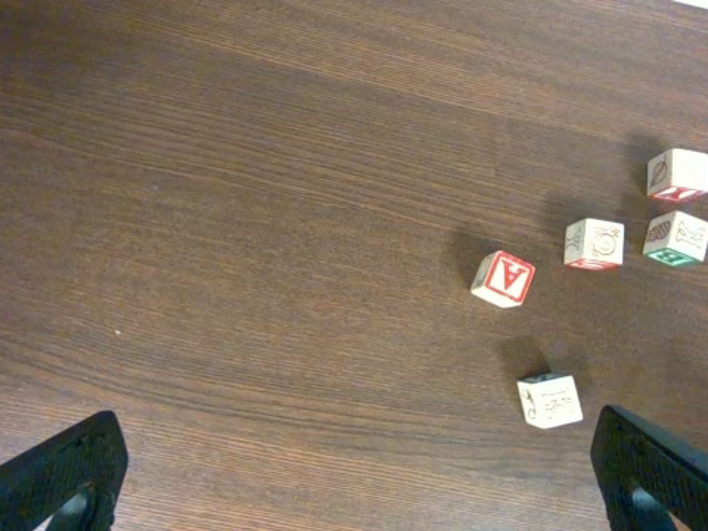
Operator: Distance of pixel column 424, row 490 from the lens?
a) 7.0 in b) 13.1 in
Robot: b)
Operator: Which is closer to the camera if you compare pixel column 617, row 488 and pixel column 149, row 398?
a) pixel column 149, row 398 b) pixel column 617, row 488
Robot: b)
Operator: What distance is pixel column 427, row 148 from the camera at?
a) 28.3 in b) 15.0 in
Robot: b)
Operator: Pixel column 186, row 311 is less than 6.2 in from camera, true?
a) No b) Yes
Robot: a)
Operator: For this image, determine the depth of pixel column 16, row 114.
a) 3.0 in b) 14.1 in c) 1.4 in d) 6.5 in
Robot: b)
